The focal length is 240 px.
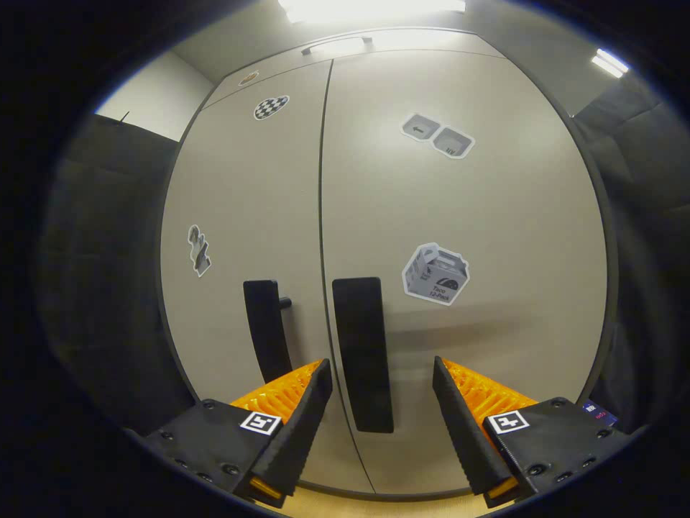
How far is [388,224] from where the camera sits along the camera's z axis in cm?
15.7

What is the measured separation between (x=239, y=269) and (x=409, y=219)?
0.156 metres

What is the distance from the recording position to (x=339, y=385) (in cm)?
16.5

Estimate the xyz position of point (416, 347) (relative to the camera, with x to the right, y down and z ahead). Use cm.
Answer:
(4.9, 7.2, 14.9)

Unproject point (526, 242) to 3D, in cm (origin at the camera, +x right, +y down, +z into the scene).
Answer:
(12.6, -1.4, 12.6)

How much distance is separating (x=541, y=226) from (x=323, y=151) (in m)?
0.187

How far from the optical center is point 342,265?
167mm

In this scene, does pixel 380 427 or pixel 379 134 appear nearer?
pixel 380 427

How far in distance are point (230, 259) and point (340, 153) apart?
146 millimetres

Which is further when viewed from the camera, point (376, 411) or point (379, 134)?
point (379, 134)

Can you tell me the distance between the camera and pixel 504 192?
0.428 ft

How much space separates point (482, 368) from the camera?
5.22 inches

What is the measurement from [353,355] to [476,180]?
0.158 meters

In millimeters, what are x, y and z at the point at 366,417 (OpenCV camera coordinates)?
(9, 130, 131)

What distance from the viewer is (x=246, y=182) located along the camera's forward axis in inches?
8.03

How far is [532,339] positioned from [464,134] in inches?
7.51

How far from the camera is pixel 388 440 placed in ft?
0.497

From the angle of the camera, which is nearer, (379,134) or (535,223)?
(535,223)

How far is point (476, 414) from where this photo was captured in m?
0.064

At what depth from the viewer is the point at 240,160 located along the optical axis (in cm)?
21.1

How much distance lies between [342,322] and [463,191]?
0.422ft
